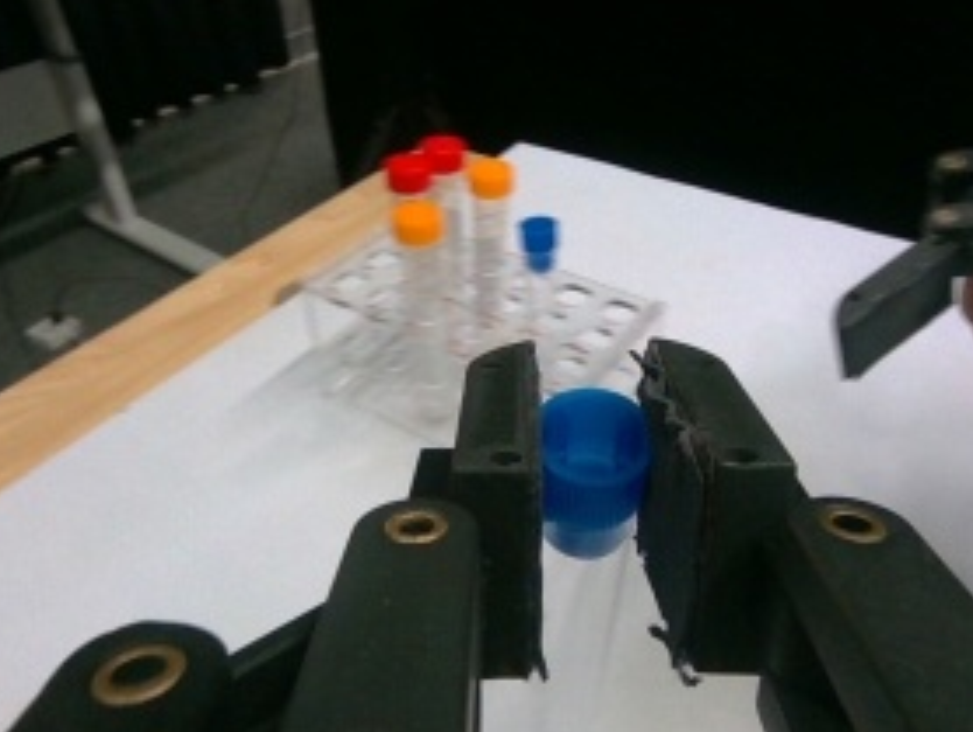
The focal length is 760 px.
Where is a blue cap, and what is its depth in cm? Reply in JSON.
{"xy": [596, 450], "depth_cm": 10.0}
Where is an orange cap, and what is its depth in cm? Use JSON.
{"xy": [418, 215], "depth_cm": 31.2}
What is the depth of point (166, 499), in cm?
35.3
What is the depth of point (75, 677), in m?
0.056
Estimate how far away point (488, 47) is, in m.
1.295
